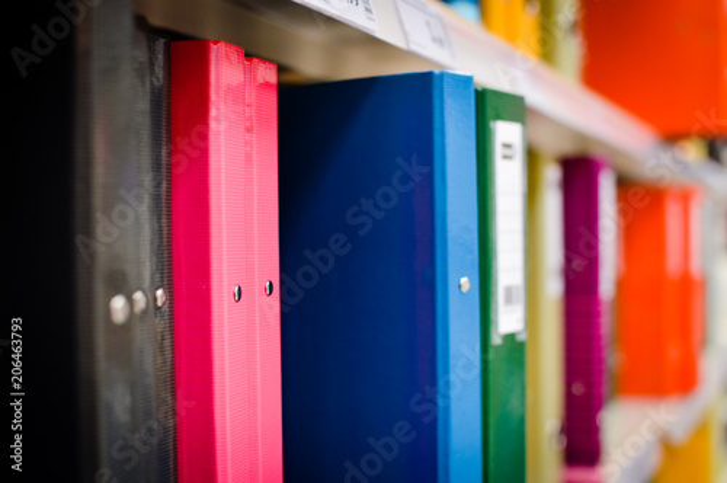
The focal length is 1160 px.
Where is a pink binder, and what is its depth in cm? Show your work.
Position in the image: (586, 300)
Edge pixels: (583, 466), (589, 160)
Span in the image = √((589 - 583)² + (466 - 160)²) = 306 px
Physical span ≈ 32.2 cm
Depth = focal length · physical span / span in the image = 1160 · 32.2 / 306 = 122.1 cm
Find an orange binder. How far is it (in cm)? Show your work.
Position in the image: (659, 291)
Edge pixels: (657, 394), (660, 188)
Span in the image = √((660 - 657)² + (394 - 188)²) = 206 px
Physical span ≈ 28.0 cm
Depth = focal length · physical span / span in the image = 1160 · 28.0 / 206 = 157.7 cm
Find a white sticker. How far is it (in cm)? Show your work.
Position in the image: (509, 224)
Edge pixels: (508, 121), (511, 332)
Span in the image = √((511 - 508)² + (332 - 121)²) = 211 px
Physical span ≈ 16.5 cm
Depth = focal length · physical span / span in the image = 1160 · 16.5 / 211 = 90.7 cm
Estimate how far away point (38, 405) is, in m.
0.719
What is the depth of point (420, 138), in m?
0.825
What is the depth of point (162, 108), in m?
0.757
